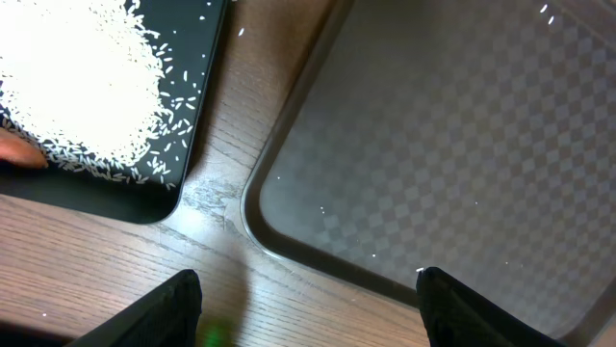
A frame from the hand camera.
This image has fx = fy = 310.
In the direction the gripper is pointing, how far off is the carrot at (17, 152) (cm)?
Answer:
12.7 centimeters
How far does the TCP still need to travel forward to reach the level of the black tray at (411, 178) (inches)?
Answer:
6.9 inches
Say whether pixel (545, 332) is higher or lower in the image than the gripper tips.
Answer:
lower
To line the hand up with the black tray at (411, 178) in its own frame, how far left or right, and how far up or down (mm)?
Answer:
right 89 millimeters, then down 53 millimeters
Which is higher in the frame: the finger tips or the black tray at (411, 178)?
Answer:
the black tray at (411, 178)
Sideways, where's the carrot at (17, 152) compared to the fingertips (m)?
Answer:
left 0.202 meters
